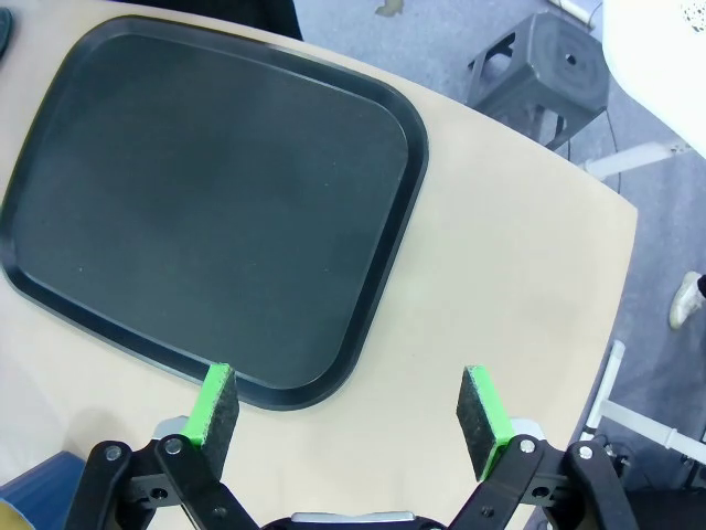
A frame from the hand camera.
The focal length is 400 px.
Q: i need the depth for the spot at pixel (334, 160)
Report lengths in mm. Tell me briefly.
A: Around 306mm.
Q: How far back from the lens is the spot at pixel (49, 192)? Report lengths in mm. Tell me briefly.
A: Close to 275mm.
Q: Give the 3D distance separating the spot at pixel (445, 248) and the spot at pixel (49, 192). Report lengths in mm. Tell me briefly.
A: It comes to 352mm.
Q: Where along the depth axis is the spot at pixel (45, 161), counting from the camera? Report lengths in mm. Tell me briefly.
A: Estimated at 273mm.
